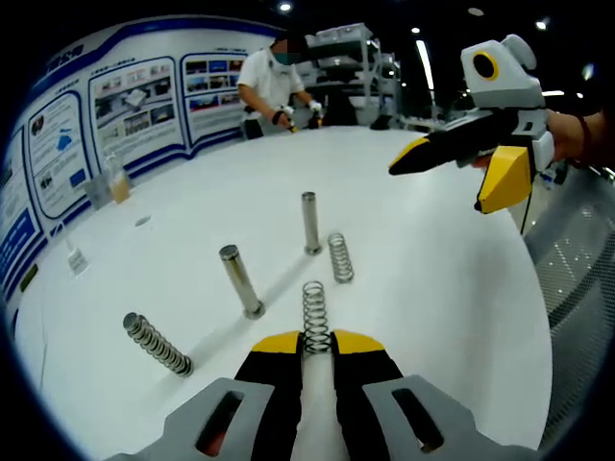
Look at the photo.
Question: Does the photo show a loose spring?
Answer: Yep

Question: Which is nearer in depth, the point at (x=256, y=277) or the point at (x=316, y=299)?
Answer: point at (x=316, y=299)

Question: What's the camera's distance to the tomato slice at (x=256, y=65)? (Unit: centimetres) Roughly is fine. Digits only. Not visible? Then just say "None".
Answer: None

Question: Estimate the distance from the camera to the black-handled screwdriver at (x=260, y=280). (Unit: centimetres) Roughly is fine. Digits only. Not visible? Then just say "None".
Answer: None

